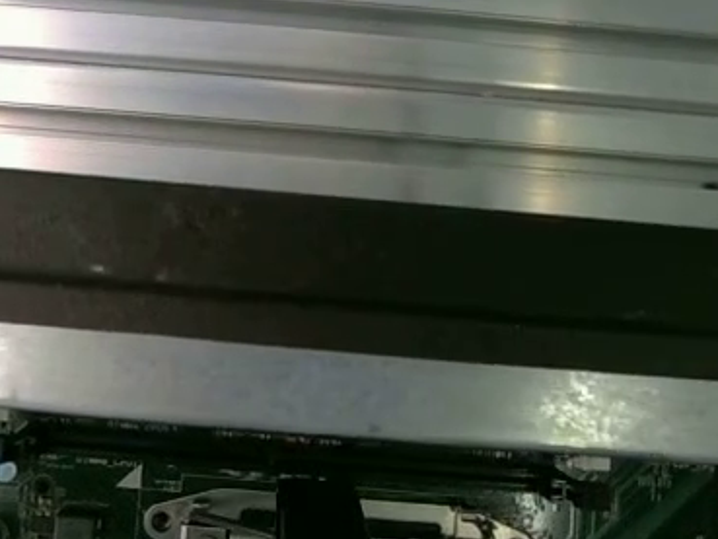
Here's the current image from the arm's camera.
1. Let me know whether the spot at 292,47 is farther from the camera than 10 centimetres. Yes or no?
Yes.
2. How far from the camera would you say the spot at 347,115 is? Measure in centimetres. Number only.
24
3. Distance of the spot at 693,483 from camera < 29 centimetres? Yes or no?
Yes.
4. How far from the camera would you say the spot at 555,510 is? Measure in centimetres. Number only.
22
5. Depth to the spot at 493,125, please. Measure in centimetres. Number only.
25
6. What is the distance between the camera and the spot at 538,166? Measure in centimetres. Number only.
25
